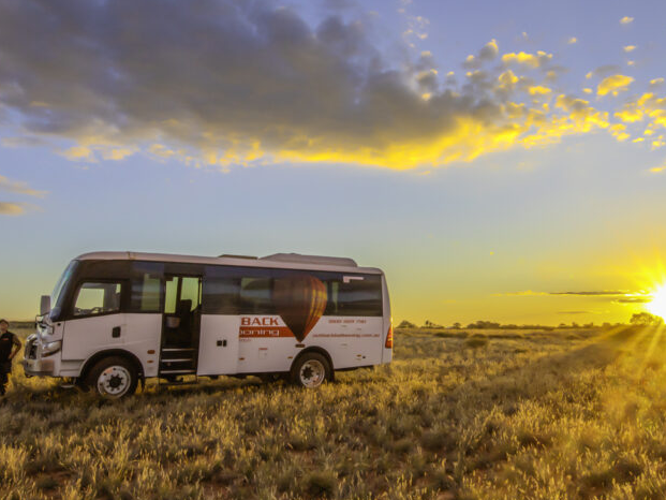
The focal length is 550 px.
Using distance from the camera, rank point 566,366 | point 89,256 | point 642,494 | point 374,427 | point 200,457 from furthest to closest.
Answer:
1. point 566,366
2. point 89,256
3. point 374,427
4. point 200,457
5. point 642,494

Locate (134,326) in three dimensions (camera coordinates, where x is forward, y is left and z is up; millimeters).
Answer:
(14080, 4783, -1867)

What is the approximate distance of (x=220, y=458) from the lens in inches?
351

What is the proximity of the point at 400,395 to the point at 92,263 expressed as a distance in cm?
817

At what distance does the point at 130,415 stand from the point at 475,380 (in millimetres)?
10133

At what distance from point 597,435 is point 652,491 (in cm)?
259

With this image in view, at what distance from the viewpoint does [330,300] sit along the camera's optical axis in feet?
54.6

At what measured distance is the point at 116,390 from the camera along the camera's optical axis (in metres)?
14.0

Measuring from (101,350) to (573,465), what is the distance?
1066 centimetres

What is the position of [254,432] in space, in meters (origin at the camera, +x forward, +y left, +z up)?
(10.86, 1.44, -3.46)

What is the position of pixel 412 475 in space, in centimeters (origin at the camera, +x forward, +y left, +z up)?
(826, -119, -332)

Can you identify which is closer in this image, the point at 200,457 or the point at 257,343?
the point at 200,457

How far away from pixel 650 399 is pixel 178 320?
1229 cm

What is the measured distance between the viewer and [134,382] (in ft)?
47.1

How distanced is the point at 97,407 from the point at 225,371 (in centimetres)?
313

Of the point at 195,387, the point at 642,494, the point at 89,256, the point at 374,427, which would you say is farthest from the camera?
the point at 195,387

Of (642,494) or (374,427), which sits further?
(374,427)

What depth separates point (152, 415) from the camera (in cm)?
1207

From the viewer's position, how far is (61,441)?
1002 centimetres

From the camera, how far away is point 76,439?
1007 centimetres

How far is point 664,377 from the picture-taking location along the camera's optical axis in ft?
61.7

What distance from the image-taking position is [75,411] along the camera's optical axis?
1244 cm

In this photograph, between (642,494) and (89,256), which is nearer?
(642,494)
